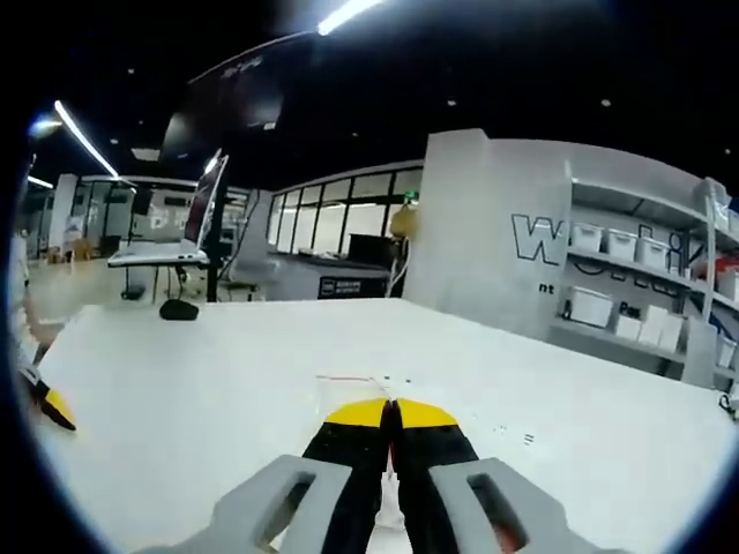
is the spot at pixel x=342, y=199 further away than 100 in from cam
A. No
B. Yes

B. Yes

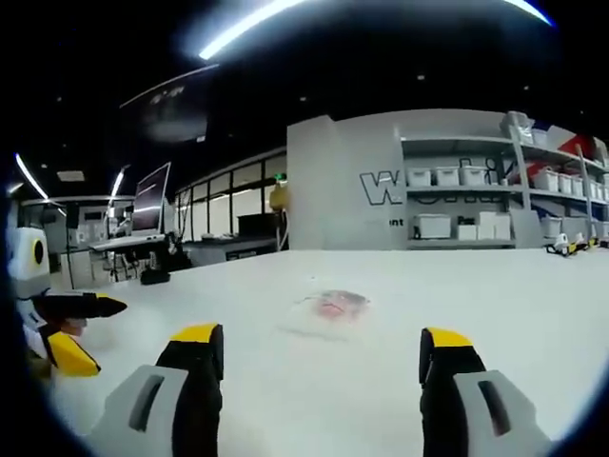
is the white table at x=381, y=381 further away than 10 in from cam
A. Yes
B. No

B. No

